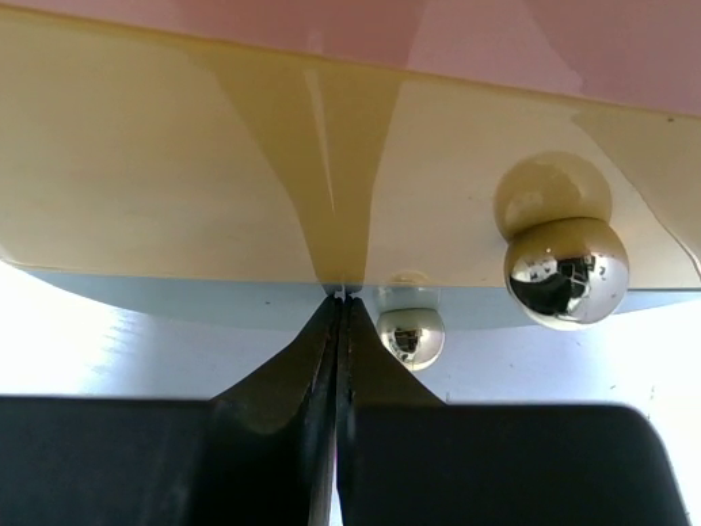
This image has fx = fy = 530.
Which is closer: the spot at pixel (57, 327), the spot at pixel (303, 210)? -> the spot at pixel (303, 210)
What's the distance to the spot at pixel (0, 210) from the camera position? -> around 8.9 cm
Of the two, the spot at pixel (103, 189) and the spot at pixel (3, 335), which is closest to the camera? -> the spot at pixel (103, 189)
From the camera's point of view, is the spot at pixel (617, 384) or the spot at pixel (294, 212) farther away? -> the spot at pixel (617, 384)
